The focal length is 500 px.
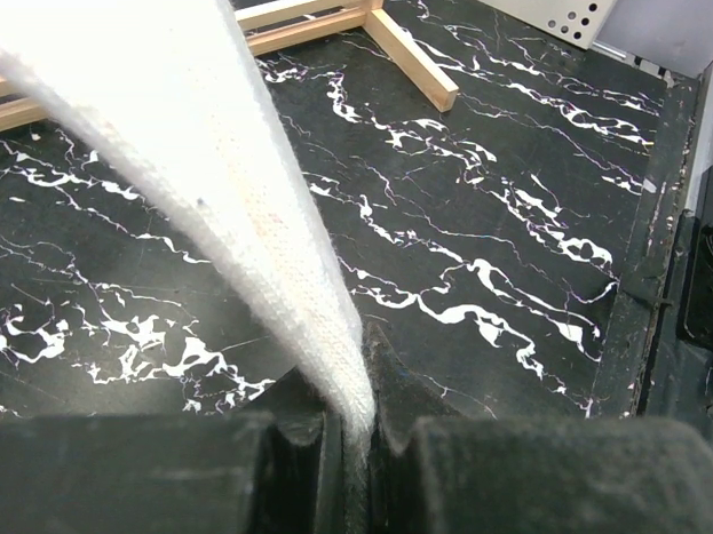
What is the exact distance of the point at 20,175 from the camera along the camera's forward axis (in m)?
0.356

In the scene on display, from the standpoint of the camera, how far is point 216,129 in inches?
2.77

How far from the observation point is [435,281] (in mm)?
358

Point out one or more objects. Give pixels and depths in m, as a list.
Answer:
- sock [196,164]: 0.067 m

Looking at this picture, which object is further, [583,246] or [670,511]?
[583,246]

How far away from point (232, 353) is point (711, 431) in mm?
323

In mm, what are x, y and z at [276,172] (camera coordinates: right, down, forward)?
(-12, -15, 77)

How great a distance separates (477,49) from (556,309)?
29.4cm

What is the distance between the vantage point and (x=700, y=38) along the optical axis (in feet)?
1.786

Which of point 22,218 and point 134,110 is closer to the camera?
point 134,110

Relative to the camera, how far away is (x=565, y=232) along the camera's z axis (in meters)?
0.398

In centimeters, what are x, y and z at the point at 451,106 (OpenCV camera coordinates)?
(8.8, -14.7, 45.5)

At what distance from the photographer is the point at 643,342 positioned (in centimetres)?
36.1

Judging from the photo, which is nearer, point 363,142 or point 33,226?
point 33,226

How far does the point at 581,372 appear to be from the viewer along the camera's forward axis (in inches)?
13.26

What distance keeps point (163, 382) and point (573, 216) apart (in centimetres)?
33.6

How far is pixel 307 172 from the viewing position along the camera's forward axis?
39.3cm

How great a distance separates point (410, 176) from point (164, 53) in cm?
35.0
